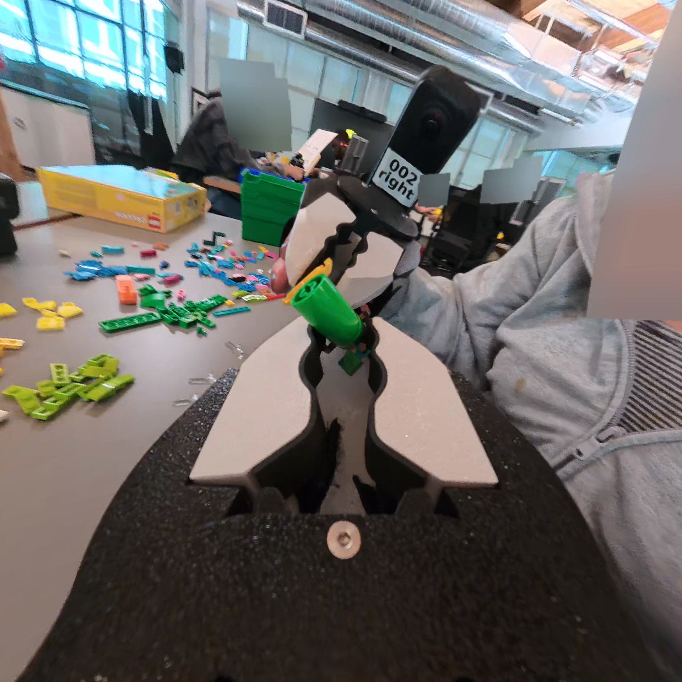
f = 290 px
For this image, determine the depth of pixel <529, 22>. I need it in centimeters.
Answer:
Close to 373.1 cm.
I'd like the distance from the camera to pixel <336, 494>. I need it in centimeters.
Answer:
Pixel <336, 494> sits about 19.3 cm away.
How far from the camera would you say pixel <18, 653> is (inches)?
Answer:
Looks like 4.2 in.
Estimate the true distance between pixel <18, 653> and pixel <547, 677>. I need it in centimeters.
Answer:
I get 17.9 cm.
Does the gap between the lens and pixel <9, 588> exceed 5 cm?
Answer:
yep
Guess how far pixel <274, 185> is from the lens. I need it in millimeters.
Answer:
Looks like 595 mm.
